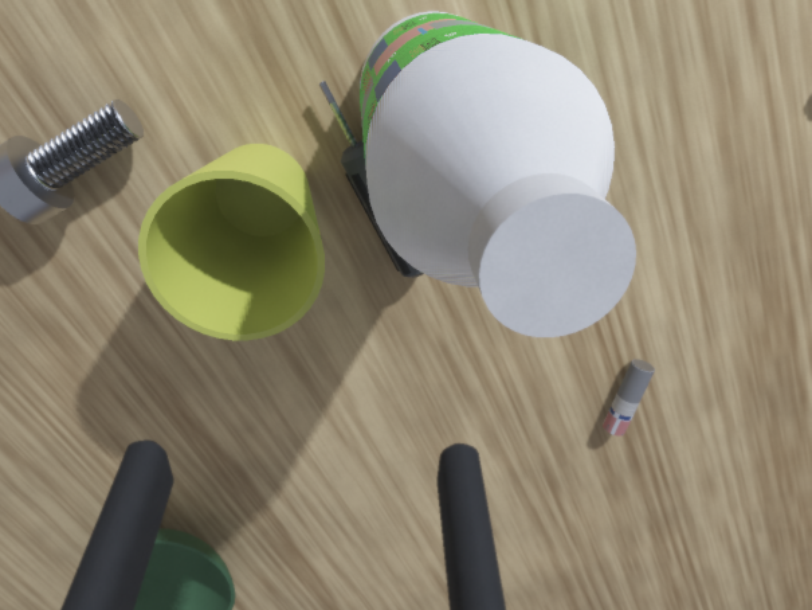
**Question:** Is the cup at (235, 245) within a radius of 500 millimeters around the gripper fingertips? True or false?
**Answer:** True.

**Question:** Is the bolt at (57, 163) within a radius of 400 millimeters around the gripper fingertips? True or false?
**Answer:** True.

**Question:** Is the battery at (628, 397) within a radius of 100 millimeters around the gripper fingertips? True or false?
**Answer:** False.

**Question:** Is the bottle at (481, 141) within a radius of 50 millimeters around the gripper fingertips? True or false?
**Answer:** False.

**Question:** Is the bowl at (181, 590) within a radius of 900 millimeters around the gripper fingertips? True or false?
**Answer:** True.

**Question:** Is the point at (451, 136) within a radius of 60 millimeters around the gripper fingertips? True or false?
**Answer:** False.

